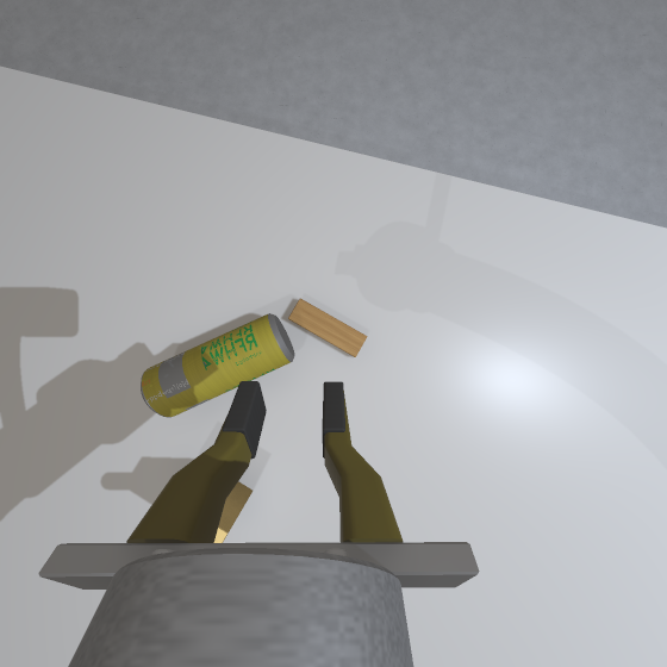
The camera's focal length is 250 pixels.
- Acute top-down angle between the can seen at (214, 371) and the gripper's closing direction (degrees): 25
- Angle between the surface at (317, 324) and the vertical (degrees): 89
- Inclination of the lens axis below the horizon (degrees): 85
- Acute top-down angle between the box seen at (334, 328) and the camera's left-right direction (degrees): 30
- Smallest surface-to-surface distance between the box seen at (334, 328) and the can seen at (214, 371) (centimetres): 0.8
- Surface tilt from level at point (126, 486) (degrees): 0
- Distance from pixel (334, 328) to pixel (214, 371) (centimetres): 12.1
